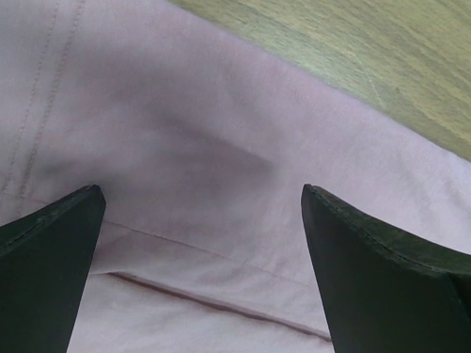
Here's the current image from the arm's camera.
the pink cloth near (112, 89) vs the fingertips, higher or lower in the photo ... higher
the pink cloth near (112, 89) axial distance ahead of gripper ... 28 mm
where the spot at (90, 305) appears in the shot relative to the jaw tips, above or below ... below
